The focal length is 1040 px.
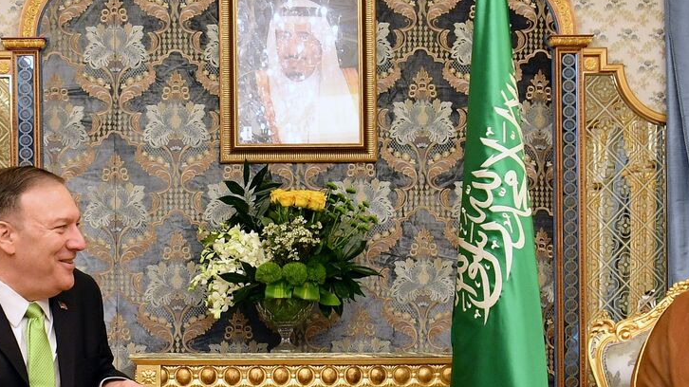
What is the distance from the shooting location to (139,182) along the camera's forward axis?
14.3 feet

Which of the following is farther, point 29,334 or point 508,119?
point 508,119

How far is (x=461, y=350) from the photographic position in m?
3.25

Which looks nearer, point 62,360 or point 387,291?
point 62,360

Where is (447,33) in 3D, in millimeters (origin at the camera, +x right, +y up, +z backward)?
(430, 666, -4358)

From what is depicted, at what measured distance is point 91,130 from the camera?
14.4 ft

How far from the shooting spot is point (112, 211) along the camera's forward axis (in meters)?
4.35

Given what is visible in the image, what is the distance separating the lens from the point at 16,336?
2733 mm

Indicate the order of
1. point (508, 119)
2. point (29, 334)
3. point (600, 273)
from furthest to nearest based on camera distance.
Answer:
point (600, 273) > point (508, 119) > point (29, 334)

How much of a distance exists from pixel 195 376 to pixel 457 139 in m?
1.45

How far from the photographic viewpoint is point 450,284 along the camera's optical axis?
14.0 feet

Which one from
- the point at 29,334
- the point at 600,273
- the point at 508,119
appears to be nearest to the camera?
the point at 29,334

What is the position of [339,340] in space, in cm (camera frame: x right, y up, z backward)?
(-2, -60, -427)

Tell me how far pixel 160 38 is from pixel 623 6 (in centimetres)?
193

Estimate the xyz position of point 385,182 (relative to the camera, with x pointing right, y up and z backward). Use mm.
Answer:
(172, 45, -4313)

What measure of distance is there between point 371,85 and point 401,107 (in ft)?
0.51

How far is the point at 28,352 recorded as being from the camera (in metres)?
2.71

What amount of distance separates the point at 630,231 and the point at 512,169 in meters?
1.17

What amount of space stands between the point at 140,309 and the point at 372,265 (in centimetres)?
97

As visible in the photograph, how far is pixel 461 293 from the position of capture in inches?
130

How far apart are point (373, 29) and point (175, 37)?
83 cm

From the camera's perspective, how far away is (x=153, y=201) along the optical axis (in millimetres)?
4341
